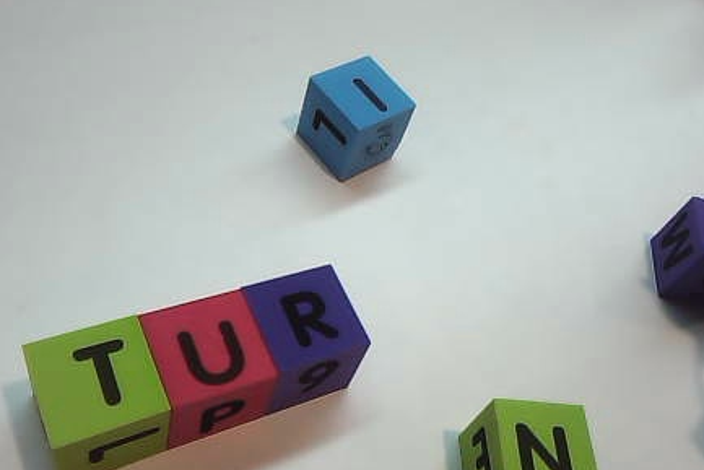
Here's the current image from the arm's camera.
> What does the blue block seen at (356, 113) measure across? Give it in centimeters.
6.9 centimeters.
> Find the distance between the blue block seen at (356, 113) and the camera. Give it in centimeters.
46.1 centimeters.
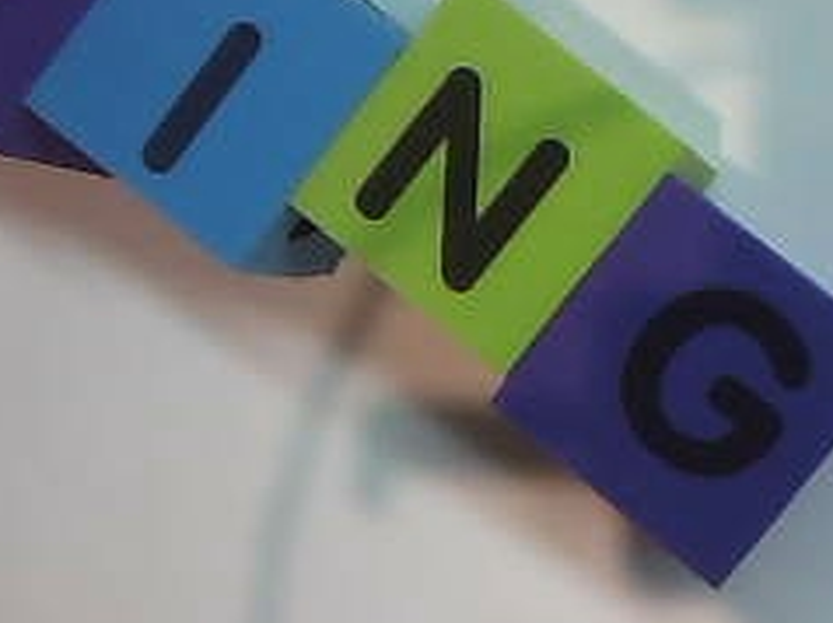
> What does the purple block seen at (698, 379) measure across? Give it in centimeters.
4.8 centimeters.
> Find the distance between the light blue block seen at (222, 57) and the camera. Give it in centimeters.
27.7 centimeters.
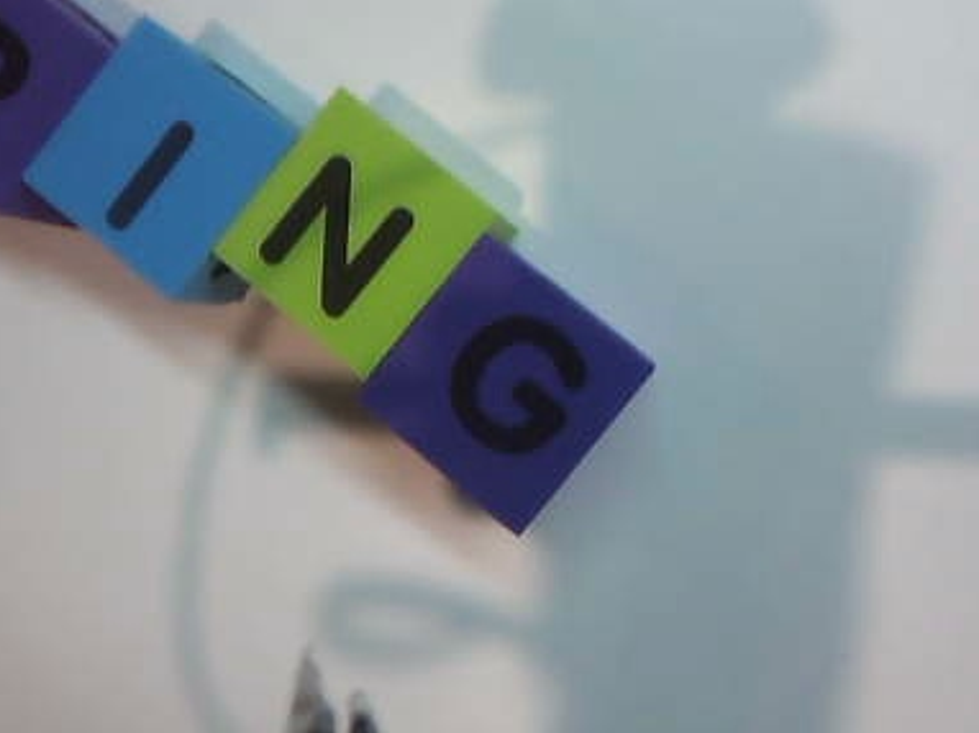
> Find the distance between the light blue block seen at (155, 162) and the camera. Give it in centimeters.
28.2 centimeters.
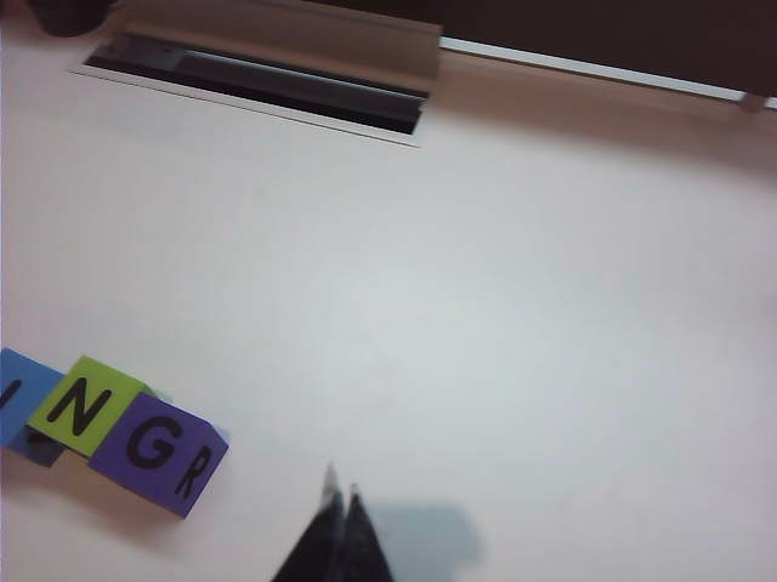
> Find the distance between the purple block seen at (160, 451) and the camera. Give it in centimeters.
32.2 centimeters.
